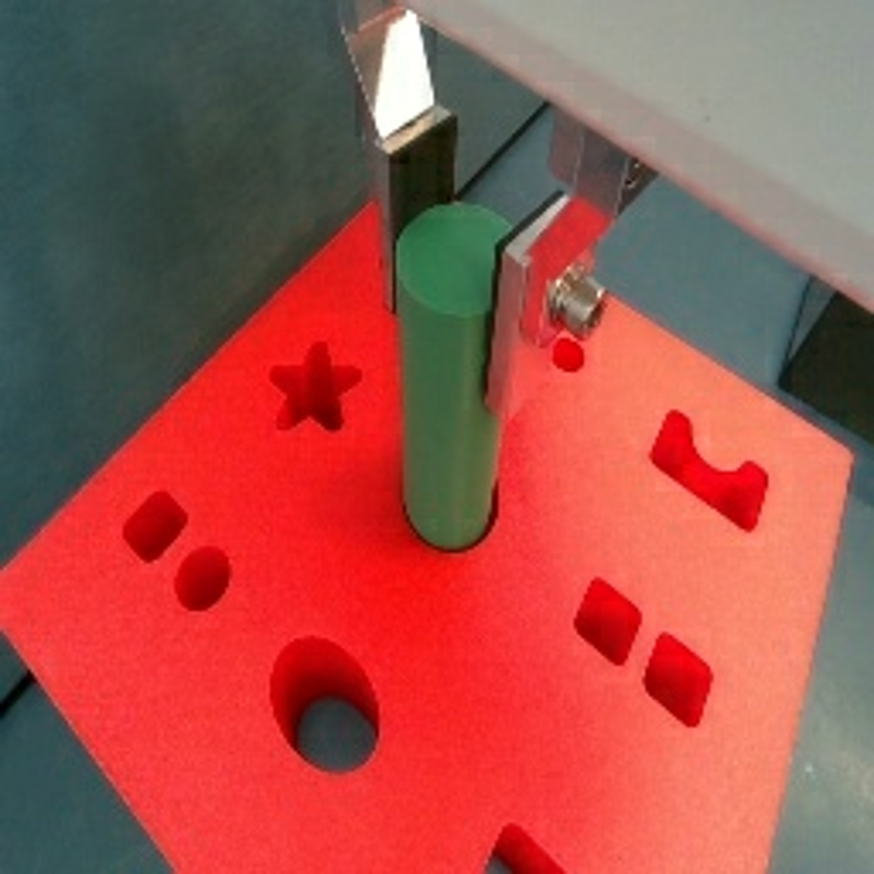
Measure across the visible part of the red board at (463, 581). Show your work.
Real span ≈ 25.7 cm
Edges: (73, 498), (811, 655)
Apparent span = √((811 - 73)² + (655 - 498)²) = 755 px
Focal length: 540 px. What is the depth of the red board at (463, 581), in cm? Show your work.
Distance = focal length · real span / apparent span = 540 · 25.7 / 755 = 18.4 cm
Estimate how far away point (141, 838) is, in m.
0.186
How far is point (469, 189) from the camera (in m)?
0.366
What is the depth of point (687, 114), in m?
0.064
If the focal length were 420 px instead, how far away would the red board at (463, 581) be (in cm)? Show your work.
Distance = focal length · real span / apparent span = 420 · 25.7 / 755 = 14.3 cm
